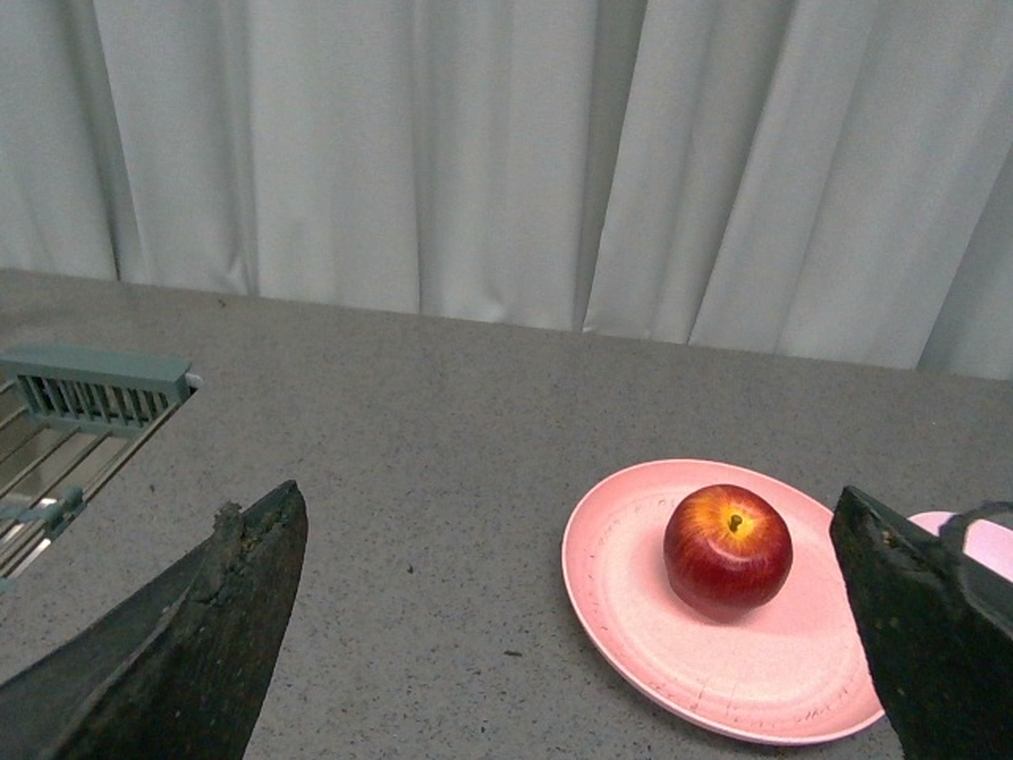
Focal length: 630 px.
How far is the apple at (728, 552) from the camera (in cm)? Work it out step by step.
True size ≈ 8.4 cm
Endpoints: (728, 485), (728, 618)
Size in pixels = 618 - 485 = 133 px
Depth = focal length × true size / size in pixels = 630 × 8.4 / 133 = 39.8 cm
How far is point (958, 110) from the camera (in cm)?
59.1
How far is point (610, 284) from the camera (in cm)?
71.8
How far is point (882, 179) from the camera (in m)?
0.627
